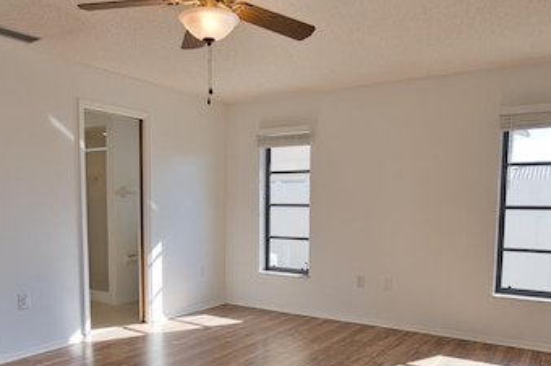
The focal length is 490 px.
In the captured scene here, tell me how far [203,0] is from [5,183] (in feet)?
7.78

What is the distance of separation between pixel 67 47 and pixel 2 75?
21.3 inches

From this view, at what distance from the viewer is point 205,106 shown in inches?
232

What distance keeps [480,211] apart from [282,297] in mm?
2395

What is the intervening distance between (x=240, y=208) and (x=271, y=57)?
93.0 inches

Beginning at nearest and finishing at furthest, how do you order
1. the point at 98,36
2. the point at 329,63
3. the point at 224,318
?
the point at 98,36, the point at 329,63, the point at 224,318

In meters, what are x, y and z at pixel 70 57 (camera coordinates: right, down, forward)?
(-1.74, -1.04, 4.24)

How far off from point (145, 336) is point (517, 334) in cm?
348

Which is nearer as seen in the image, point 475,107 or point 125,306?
point 475,107

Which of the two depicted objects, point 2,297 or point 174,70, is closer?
point 2,297

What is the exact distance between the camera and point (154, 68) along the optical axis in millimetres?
4551

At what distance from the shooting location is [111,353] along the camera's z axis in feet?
13.1

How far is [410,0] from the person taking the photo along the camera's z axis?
3.05 m

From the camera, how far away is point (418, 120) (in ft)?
16.2

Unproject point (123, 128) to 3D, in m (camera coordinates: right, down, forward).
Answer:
(-1.88, -0.65, 6.13)

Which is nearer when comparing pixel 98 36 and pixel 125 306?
pixel 98 36

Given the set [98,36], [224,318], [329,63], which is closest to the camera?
[98,36]

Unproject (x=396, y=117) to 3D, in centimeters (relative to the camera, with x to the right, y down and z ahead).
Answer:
(120, -63, 505)

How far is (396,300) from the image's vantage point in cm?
497

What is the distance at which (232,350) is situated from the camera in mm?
4149

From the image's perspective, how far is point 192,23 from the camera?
2.51 metres

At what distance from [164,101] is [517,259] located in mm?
3855

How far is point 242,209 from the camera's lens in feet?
19.9
